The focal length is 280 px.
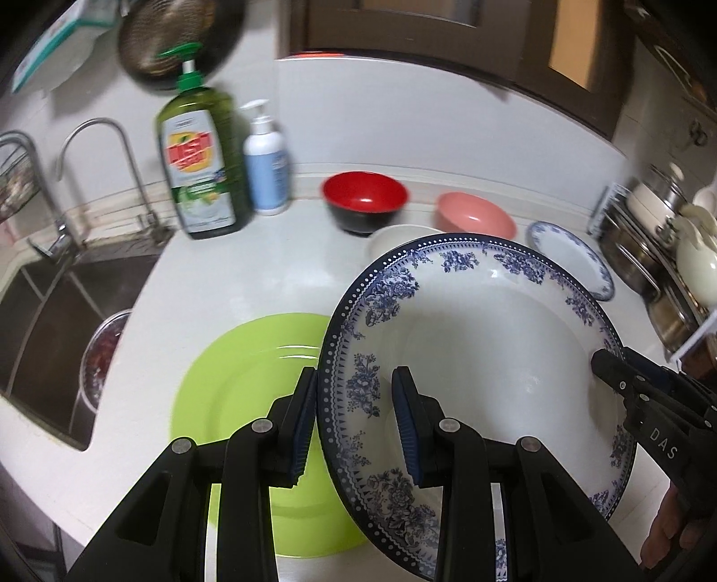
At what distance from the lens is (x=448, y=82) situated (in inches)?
11.45

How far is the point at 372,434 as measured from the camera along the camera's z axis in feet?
0.342

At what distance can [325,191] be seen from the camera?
342 millimetres

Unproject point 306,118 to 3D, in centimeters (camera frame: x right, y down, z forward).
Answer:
(-7.3, -27.7, 33.7)

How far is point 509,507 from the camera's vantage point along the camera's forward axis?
5.4 cm

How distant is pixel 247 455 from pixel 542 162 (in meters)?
0.588

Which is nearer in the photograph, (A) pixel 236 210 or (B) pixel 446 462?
(B) pixel 446 462

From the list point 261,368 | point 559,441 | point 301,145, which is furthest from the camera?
point 301,145

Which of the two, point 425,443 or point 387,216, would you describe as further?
point 387,216

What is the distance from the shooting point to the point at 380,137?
0.369m

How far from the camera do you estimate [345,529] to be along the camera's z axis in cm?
15.5

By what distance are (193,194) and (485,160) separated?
0.460 metres

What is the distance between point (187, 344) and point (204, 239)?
183 mm

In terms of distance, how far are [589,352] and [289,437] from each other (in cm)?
19.8

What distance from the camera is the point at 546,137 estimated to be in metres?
0.339

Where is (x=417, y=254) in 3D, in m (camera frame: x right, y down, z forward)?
(0.037, -0.030, 0.159)

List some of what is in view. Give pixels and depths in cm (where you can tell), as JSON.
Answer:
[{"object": "white bowl", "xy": [394, 240]}, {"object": "sink", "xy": [53, 323]}, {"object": "large blue-patterned plate", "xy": [484, 340], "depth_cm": 15.7}, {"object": "green plate", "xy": [250, 403], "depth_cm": 21.3}]

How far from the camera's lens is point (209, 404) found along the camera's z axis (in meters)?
0.200
